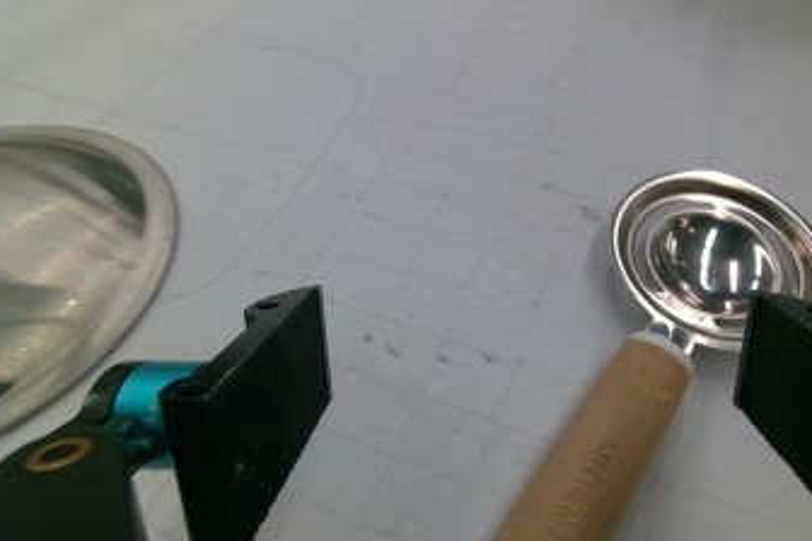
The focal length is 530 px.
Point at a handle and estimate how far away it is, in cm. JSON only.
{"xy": [598, 460], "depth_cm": 13.2}
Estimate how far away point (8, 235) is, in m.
0.188
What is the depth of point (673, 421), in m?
0.156
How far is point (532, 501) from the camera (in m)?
0.129
